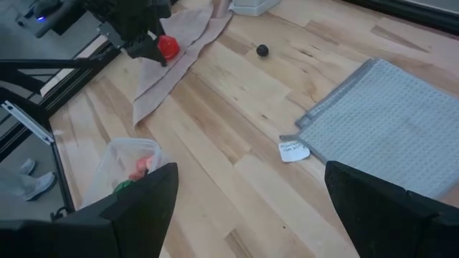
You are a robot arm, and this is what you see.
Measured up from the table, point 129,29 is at 13.5 cm.
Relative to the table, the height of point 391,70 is 1.8 cm.
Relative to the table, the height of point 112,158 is 7.4 cm.
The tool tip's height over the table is 27.4 cm.
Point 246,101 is 0.0 cm above the table.
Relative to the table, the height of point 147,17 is 13.3 cm.
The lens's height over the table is 37.6 cm.
